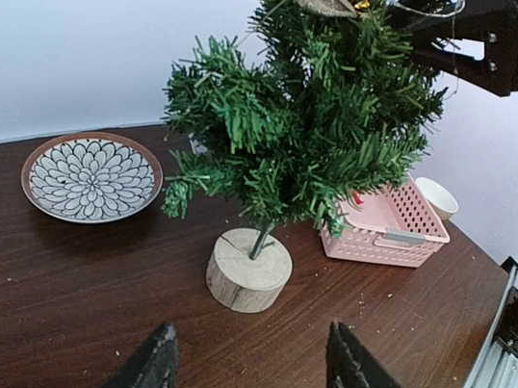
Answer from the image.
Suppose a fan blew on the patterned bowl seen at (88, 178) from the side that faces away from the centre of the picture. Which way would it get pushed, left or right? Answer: right
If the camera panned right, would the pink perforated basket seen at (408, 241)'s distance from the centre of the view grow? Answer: no
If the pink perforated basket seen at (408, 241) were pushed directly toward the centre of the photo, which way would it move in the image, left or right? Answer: left
